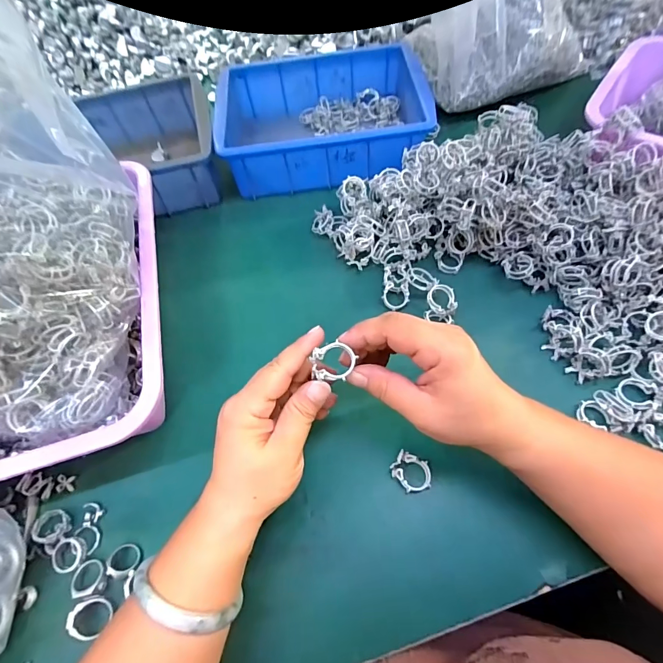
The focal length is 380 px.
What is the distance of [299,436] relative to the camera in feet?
0.796

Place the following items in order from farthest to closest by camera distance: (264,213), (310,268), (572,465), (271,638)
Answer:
1. (264,213)
2. (310,268)
3. (271,638)
4. (572,465)

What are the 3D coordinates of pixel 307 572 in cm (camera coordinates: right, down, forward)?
(-1.8, 17.4, 27.3)

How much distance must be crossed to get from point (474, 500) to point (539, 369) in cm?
13.1

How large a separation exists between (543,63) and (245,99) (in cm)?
38.0

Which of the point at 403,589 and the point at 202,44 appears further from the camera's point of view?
the point at 202,44

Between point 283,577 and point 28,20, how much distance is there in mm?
788

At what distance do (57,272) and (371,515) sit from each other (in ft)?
0.929

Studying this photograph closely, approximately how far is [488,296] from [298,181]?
25.2 cm

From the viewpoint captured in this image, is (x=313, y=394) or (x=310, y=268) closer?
(x=313, y=394)

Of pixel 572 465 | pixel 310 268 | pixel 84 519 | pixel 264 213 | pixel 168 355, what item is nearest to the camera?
pixel 572 465

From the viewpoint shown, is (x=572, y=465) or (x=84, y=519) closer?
(x=572, y=465)

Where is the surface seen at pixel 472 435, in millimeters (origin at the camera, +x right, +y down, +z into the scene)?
(86, 63, 231)

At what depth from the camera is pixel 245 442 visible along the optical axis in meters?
0.234

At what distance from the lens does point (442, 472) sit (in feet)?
0.957

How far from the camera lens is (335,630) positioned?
25.7 cm

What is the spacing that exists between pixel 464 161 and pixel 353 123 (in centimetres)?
20.3

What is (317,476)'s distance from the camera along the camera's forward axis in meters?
0.304

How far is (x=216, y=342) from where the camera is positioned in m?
0.375

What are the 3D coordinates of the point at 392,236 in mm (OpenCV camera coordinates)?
(63, -100, 396)

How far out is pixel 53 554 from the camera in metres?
0.286

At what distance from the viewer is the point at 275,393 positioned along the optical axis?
24.4 cm

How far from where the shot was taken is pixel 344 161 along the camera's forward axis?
43.2 cm
